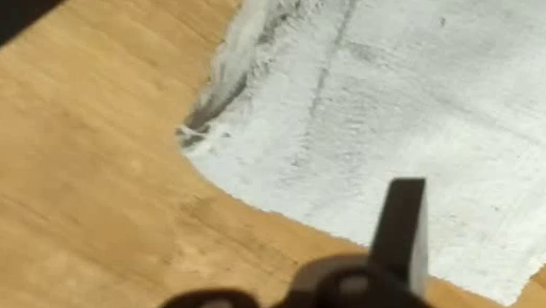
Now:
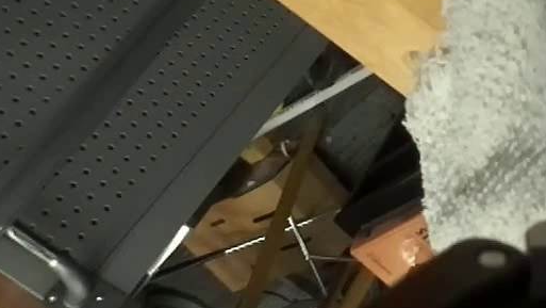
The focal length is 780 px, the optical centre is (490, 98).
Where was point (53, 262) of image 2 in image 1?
out of view
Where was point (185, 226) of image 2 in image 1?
out of view
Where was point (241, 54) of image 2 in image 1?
out of view
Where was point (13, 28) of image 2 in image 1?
out of view
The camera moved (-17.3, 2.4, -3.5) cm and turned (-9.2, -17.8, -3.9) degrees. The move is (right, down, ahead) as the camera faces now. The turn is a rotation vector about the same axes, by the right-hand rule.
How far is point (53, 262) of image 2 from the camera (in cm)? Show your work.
In image 1: out of view, so can't triangulate
Estimated depth ≈ 93.1 cm
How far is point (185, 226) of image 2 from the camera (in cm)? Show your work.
In image 1: out of view, so can't triangulate
Estimated depth ≈ 111.0 cm
